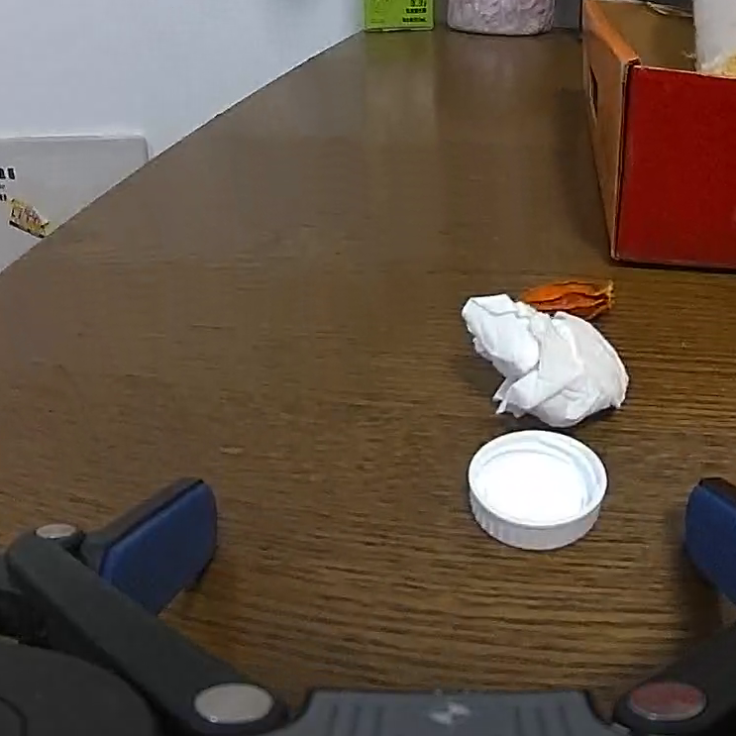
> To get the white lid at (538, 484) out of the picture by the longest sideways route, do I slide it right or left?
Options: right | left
left
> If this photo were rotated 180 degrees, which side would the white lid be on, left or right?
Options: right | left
left
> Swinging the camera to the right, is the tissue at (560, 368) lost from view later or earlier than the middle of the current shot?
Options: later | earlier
later
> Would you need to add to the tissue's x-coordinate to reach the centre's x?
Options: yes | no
no
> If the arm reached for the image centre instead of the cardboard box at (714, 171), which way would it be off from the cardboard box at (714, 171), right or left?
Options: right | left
left
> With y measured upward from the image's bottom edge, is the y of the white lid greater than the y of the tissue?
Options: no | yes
no
